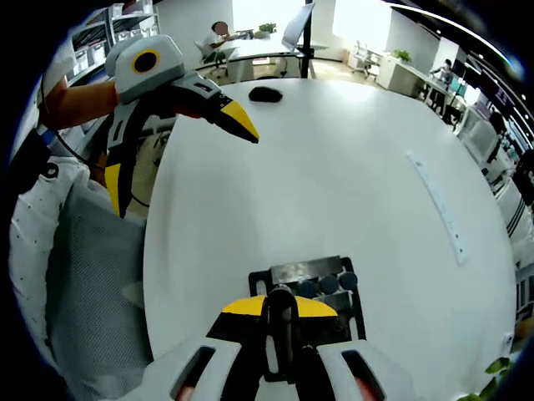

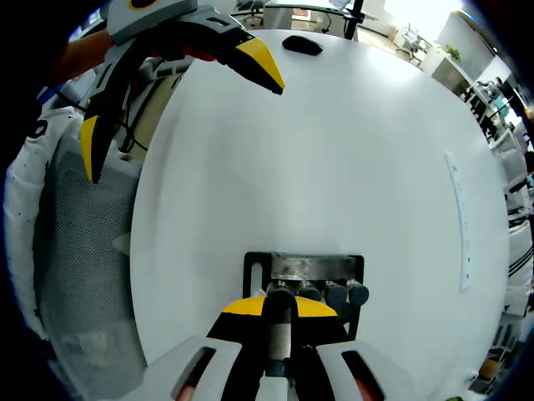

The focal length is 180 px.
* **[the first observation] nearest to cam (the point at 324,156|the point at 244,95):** point at 324,156
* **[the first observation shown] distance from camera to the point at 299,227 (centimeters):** 25
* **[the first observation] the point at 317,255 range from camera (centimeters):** 23
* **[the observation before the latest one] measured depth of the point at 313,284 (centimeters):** 15
